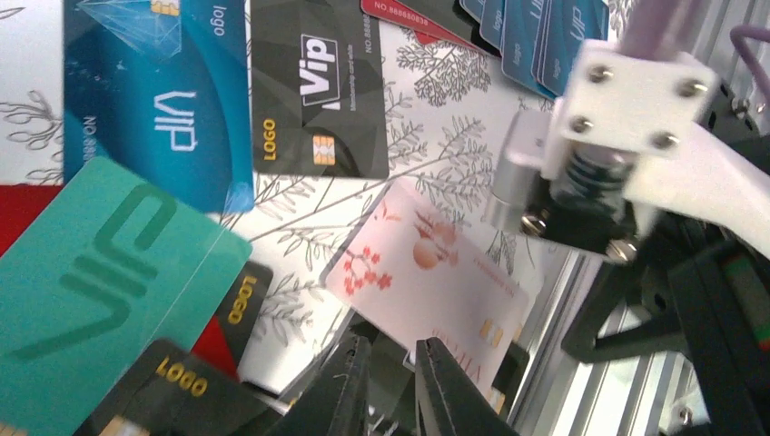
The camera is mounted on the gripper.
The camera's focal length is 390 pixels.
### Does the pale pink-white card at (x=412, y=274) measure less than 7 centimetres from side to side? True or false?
true

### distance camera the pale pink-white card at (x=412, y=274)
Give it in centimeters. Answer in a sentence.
The camera is separated from the pale pink-white card at (x=412, y=274) by 15.8 centimetres.

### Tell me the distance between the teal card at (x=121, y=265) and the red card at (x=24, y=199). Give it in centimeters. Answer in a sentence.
The 3D distance between the teal card at (x=121, y=265) and the red card at (x=24, y=199) comes to 3.1 centimetres.

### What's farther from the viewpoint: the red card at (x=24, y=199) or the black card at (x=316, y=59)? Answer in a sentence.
Comparing the black card at (x=316, y=59) and the red card at (x=24, y=199), the more distant object is the black card.

